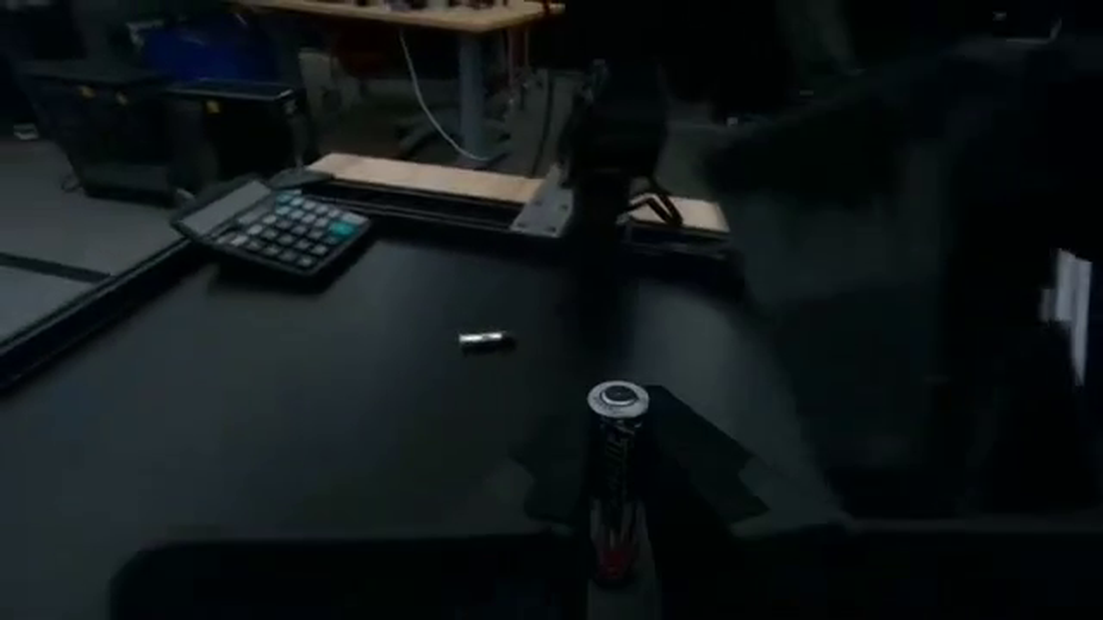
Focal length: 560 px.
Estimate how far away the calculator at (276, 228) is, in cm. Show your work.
Actual size ~ 15.9 cm
Edge pixels: (198, 204), (351, 251)
Apparent size = sqrt((351 - 198)**2 + (251 - 204)**2) = 160 px
Depth = focal length * actual size / apparent size = 560 * 15.9 / 160 = 55.6 cm
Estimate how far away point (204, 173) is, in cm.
231.3
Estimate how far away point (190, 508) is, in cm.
32.0
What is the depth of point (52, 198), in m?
2.427
